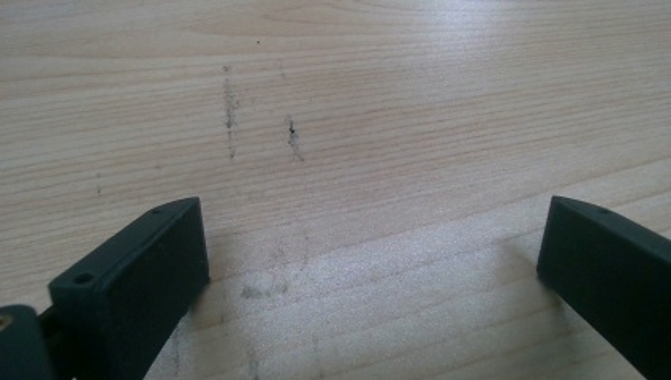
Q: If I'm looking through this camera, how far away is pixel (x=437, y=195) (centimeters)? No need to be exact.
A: Maybe 11 cm.
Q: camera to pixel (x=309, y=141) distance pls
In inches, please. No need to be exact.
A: About 5 in from the camera.
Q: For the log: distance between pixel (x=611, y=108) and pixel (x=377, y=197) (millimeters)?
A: approx 93 mm
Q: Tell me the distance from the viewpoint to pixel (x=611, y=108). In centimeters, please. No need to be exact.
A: It's 12 cm away.
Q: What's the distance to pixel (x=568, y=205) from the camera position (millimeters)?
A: Somewhere near 76 mm.
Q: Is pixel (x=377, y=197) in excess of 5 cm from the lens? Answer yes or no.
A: yes
